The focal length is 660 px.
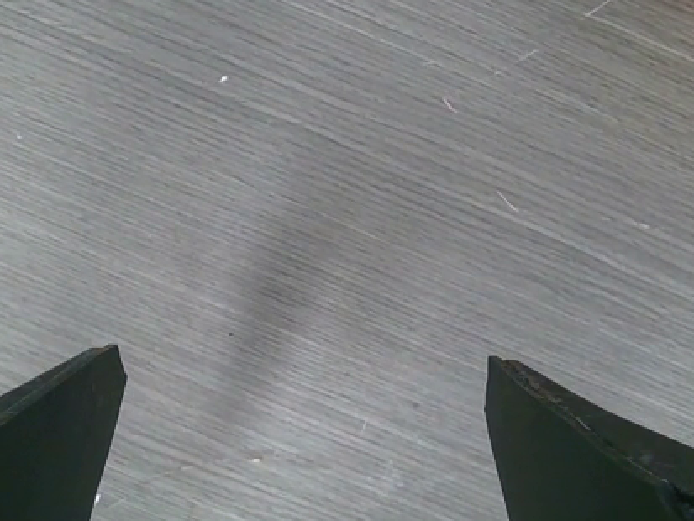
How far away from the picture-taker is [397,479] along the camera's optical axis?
288mm

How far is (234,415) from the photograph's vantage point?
0.932 feet

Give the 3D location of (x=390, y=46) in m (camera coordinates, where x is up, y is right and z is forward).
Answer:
(0.090, 0.018, 0.281)

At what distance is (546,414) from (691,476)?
0.032 metres

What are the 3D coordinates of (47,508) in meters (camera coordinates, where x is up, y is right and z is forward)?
(-0.042, -0.051, 0.106)

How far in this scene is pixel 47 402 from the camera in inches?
4.25

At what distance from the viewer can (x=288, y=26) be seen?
0.915ft

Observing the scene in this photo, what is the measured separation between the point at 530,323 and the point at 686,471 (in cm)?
20.7

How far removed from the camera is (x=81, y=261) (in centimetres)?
27.9

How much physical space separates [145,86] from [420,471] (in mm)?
205

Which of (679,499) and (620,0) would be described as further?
(620,0)

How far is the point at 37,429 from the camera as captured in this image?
103 mm

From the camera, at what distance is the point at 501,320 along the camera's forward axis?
0.287 metres

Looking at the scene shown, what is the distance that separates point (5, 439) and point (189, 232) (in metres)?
0.193

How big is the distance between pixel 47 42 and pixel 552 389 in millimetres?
253

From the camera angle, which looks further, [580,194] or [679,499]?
[580,194]

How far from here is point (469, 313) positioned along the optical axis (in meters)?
0.287

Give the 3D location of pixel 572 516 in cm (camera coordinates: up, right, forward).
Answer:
(-4.0, 3.5, 10.1)

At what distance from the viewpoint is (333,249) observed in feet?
0.929

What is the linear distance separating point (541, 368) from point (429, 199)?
3.49 inches

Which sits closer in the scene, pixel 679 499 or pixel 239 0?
pixel 679 499
